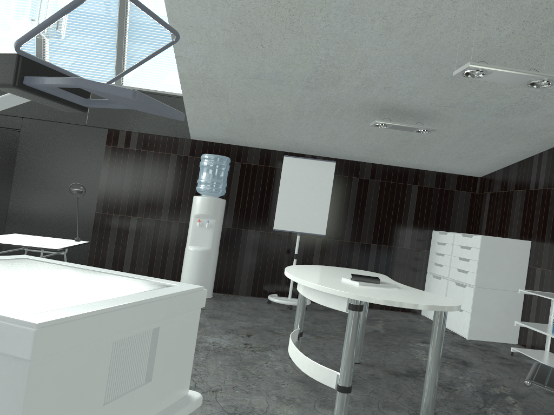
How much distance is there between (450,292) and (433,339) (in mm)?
3302

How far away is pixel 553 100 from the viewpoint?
13.6 feet

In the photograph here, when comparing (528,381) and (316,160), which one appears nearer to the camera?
(528,381)

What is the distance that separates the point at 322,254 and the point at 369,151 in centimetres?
152

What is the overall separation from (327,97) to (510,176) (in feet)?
9.44

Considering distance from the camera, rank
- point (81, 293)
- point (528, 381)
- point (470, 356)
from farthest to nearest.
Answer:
1. point (470, 356)
2. point (528, 381)
3. point (81, 293)

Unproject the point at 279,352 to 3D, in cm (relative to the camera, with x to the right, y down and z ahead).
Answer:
(2, 120, 398)

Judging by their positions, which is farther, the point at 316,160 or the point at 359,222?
the point at 359,222

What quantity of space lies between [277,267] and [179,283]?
17.5 ft

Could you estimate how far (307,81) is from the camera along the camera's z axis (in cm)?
428

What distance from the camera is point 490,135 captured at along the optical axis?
5.09 meters

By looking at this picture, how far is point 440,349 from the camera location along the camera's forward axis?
2.76m

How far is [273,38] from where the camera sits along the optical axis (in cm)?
362

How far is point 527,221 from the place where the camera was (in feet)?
18.1

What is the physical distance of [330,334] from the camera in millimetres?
4800

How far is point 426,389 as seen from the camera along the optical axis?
2783 millimetres

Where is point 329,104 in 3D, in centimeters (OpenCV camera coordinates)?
(51, -102, 472)

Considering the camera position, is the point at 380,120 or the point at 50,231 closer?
the point at 380,120

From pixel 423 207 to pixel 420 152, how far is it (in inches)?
40.0

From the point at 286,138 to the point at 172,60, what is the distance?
186 centimetres

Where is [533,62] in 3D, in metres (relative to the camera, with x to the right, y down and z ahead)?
(1.91, -1.08, 3.57)

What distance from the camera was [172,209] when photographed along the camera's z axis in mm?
6286

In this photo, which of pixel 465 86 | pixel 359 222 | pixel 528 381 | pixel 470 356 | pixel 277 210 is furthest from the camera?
pixel 359 222
